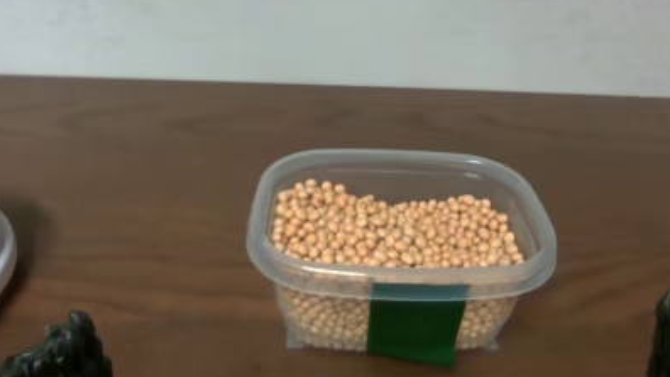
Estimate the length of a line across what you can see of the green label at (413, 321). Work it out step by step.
Physical span ≈ 4.6 cm
Edge pixels: (369, 316), (458, 326)
Span in the image = sqrt((458 - 369)^2 + (326 - 316)^2) = 90 px
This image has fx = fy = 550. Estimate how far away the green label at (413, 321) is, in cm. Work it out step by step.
Depth = focal length * physical span / span in the image = 550 * 4.6 / 90 = 28.1 cm
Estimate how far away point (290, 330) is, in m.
0.316
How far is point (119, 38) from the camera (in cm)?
57.9
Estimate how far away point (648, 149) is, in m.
0.532
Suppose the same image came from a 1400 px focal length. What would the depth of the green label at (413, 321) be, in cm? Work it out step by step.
Depth = focal length * physical span / span in the image = 1400 * 4.6 / 90 = 71.6 cm
